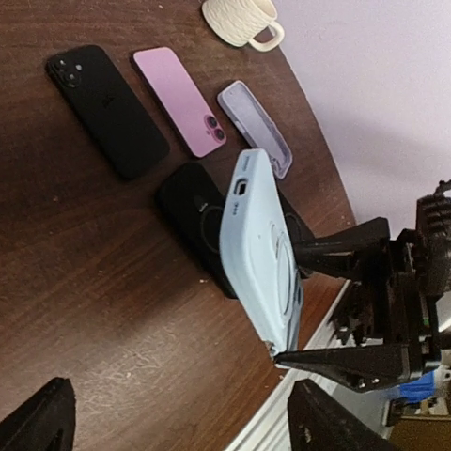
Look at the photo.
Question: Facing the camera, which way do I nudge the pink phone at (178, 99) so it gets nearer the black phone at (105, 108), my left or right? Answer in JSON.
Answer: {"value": "right"}

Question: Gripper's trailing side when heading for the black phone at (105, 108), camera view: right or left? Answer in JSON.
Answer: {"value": "right"}

